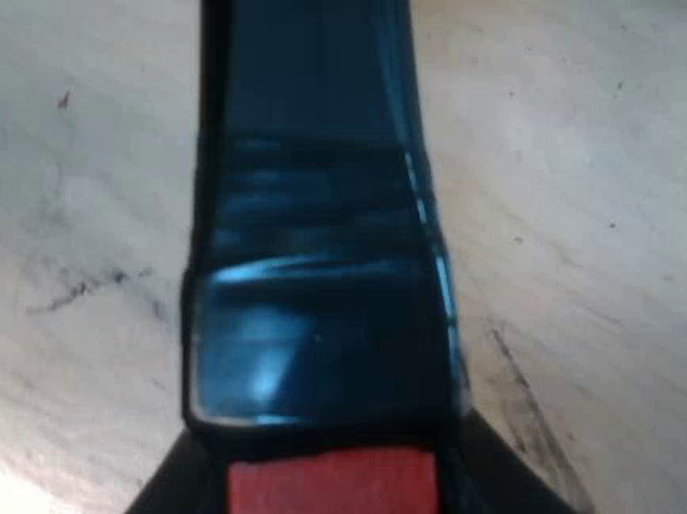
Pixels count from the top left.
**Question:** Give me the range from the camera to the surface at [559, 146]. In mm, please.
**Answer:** approx. 285 mm

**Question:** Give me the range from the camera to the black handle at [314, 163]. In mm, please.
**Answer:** approx. 92 mm

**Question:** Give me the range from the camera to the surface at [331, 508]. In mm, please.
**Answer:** approx. 87 mm

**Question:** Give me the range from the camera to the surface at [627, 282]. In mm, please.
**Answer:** approx. 276 mm

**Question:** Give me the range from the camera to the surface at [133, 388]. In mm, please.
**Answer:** approx. 279 mm

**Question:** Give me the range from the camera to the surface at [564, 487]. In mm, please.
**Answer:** approx. 267 mm

